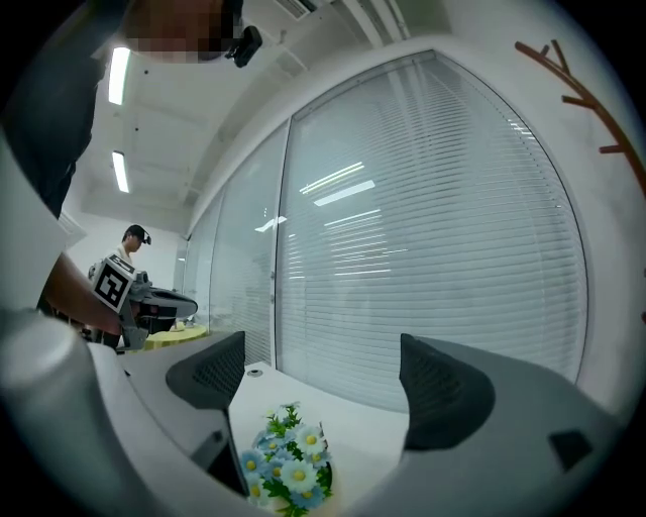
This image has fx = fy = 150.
Range to the point at (345, 233)? No need to be exact.
492 mm
How far away from the viewer does the point at (244, 154) sit? No need to be exact.
1254 mm
Which sits closer to the camera, the point at (438, 336) or the point at (313, 305), in this frame?
the point at (438, 336)
